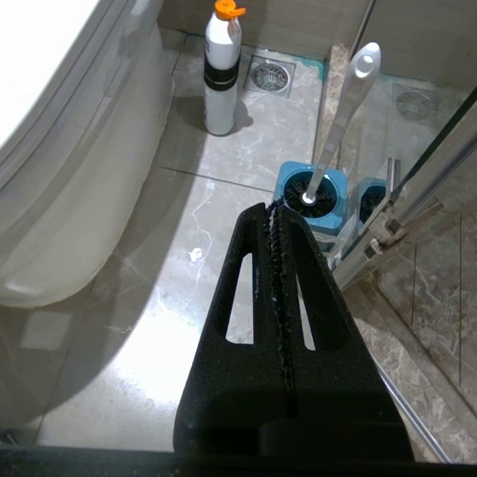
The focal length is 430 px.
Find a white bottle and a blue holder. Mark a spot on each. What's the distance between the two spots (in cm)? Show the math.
White bottle: pixel (223, 34), depth ≈ 64.8 cm
Blue holder: pixel (326, 224), depth ≈ 59.9 cm
Difference in the image plane ≈ 32.2 cm
Depth difference = 64.8 - 59.9 = 4.9 cm
Total distance = √(difference in the image plane² + depth difference²) = √(32.2² + 4.9²) = 32.6 cm
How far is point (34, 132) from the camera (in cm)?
35.5
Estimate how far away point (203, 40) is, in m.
0.95
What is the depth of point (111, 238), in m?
0.71
